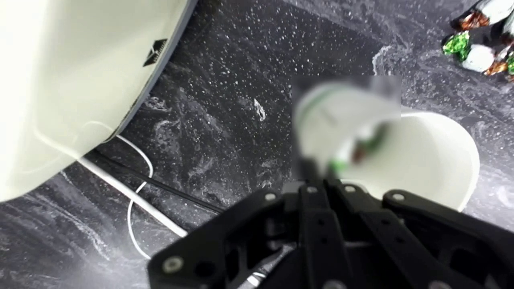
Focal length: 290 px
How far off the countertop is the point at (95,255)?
Around 0.000m.
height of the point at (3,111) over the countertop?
Around 0.168m.
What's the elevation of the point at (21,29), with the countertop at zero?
Around 0.168m.
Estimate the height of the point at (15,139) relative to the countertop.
Around 0.161m.
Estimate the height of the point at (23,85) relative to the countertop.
Around 0.164m.
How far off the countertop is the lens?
Around 0.289m.
